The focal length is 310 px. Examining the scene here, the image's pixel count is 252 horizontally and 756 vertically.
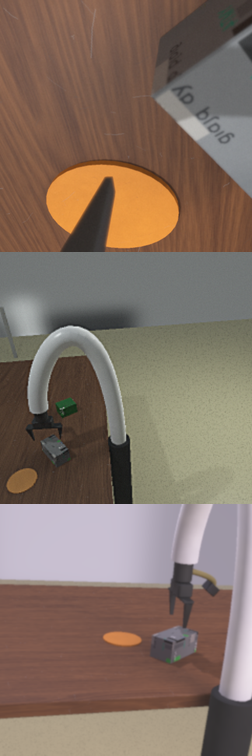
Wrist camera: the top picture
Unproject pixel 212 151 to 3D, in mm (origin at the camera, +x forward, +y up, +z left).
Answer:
(116, -10, -34)

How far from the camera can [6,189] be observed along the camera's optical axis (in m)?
0.24

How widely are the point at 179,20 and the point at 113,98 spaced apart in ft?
0.18

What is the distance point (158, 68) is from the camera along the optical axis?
0.12 metres

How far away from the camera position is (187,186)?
208 mm

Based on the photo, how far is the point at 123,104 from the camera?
6.86 inches

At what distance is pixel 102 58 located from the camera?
159 mm

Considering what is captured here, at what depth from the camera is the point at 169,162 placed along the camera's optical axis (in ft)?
0.65

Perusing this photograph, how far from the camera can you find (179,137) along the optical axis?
0.599 ft

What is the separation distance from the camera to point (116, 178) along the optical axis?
207mm

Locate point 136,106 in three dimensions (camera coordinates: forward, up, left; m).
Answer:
(0.174, 0.011, -0.006)

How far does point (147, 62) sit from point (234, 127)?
0.07 meters

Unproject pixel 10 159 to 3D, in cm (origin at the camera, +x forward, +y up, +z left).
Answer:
(21.6, -2.3, 7.6)

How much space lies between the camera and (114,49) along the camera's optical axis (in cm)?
15.4
